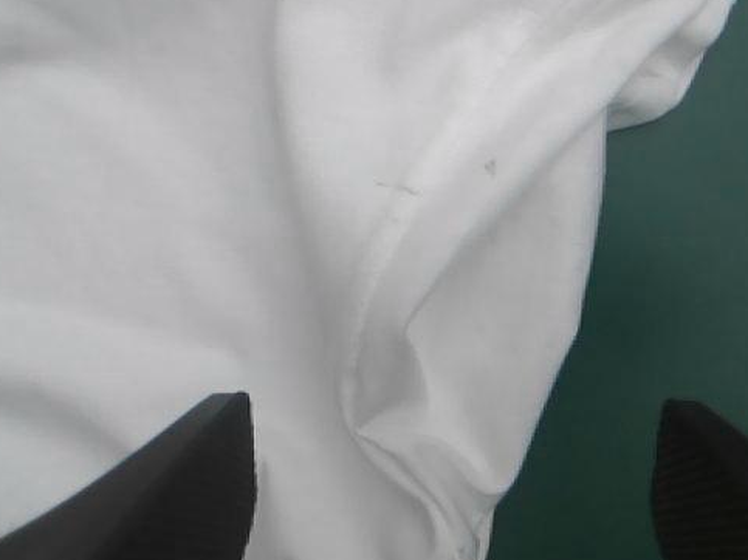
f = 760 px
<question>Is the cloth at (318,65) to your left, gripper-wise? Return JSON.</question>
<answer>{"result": true}</answer>
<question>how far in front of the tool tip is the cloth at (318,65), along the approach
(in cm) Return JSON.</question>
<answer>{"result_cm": 10.0}</answer>
